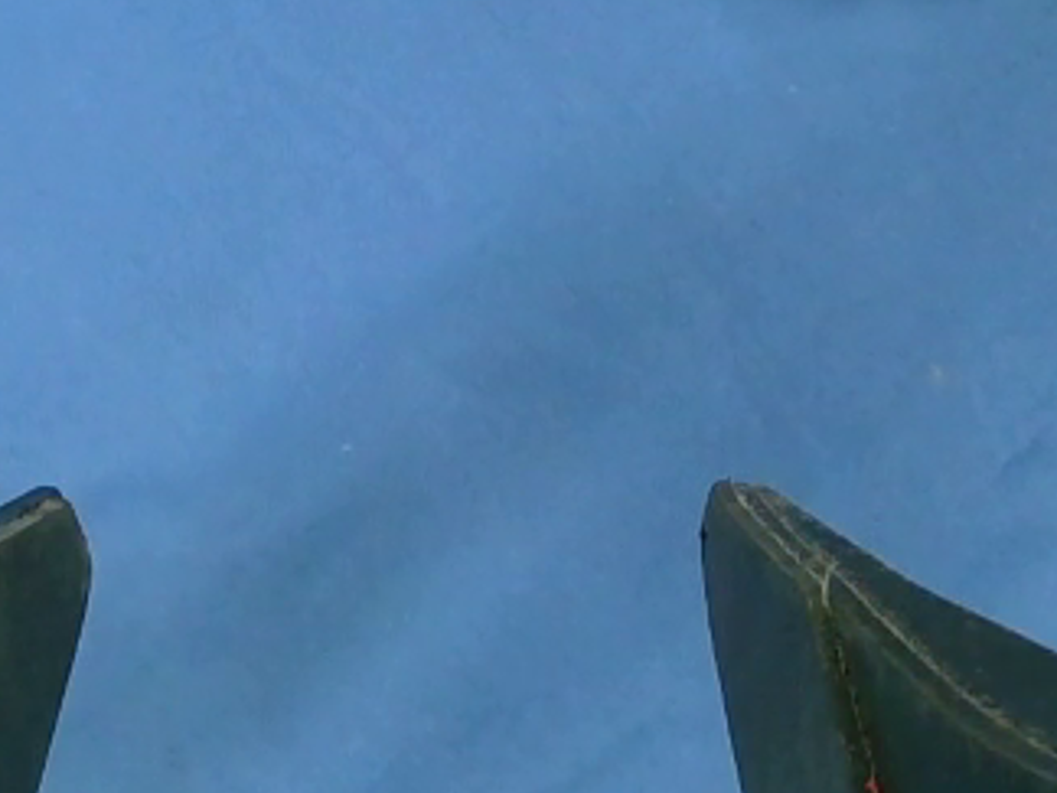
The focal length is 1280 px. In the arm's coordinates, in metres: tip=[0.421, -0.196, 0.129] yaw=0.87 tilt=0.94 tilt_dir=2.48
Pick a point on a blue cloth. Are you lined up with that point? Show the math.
Blue cloth: pixel (197, 44)
Spot straight below the gripper: (438, 486)
Error right in the image ≈ -0.049 m
Error up in the image ≈ 0.089 m
Image right, in the arm's axes = (cos(yaw), sin(yaw)) = (cos(0.87), sin(0.87)) = (0.645, 0.764)
Image up, in the arm's axes = (-sin(yaw), cos(yaw)) = (-0.764, 0.645)
Move = error right × image right + error up × image up = -0.049 × (0.645, 0.764) + 0.089 × (-0.764, 0.645) = (-0.100, 0.020) m
Goal = tip + move = (0.421, -0.196) + (-0.100, 0.020) = (0.321, -0.176) m
Length of the move = √((-0.100)² + 0.020²) = 0.102 m
Lined up (within 0.02 m)? 0.102 ≥ 0.02, so no
